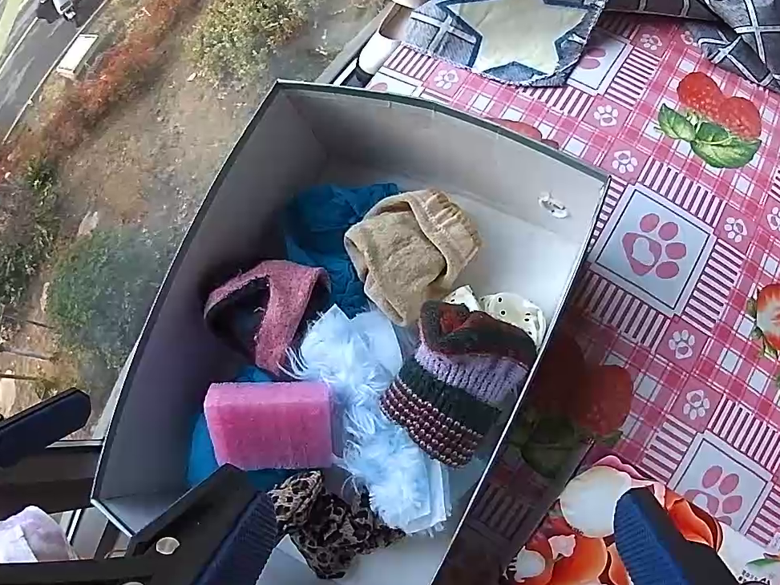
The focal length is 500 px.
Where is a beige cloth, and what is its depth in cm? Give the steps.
Pixel: (415, 252)
Edges: (365, 292), (457, 205)
Size in pixels = sqrt((457 - 365)^2 + (292 - 205)^2) = 127 px
Actual size: about 7.2 cm
Depth = focal length * actual size / size in pixels = 500 * 7.2 / 127 = 28.3 cm
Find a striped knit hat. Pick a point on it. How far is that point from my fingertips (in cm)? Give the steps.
Where the fingertips would meet: pixel (444, 495), depth: about 12.9 cm
Striped knit hat: pixel (459, 385), depth: about 22.7 cm
Ahead = object depth - fingertip depth = 22.7 - 12.9 = 9.8 cm
Right of the fingertips: about 0.8 cm
Down from the fingertips: about -2.5 cm
Total distance = sqrt(ahead^2 + right^2 + down^2) = sqrt(9.8^2 + 0.8^2 + (-2.5)^2) = 10.1 cm
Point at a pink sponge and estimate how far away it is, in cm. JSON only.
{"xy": [268, 425], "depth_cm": 24.9}
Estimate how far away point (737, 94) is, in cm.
29.3
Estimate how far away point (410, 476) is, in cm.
24.7
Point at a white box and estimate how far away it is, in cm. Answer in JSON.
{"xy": [359, 132], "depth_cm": 29.5}
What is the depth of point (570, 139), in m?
0.311
